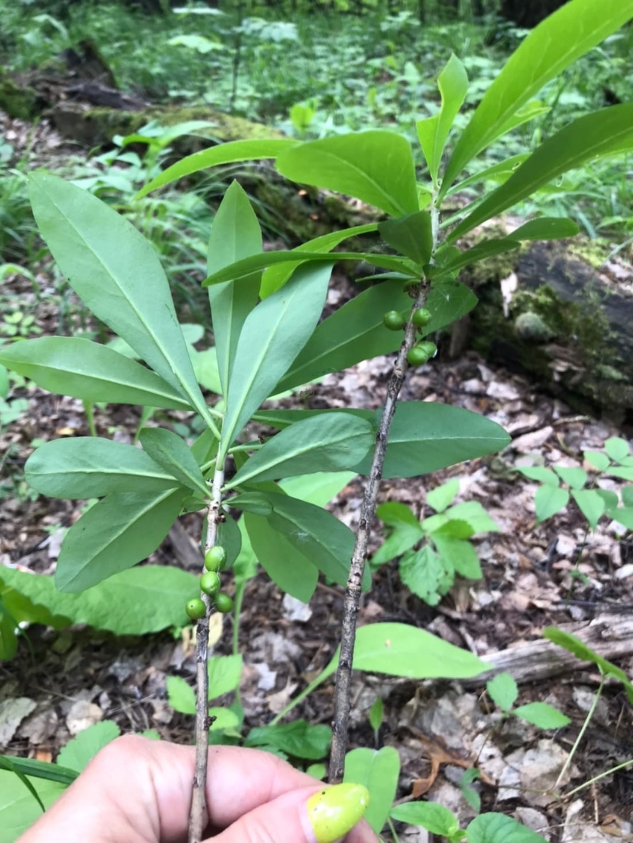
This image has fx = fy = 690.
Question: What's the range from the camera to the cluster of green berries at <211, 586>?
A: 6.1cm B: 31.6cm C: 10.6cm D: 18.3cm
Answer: D

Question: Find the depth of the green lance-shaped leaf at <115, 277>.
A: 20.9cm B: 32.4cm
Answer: A

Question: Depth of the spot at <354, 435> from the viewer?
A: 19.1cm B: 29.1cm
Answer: A

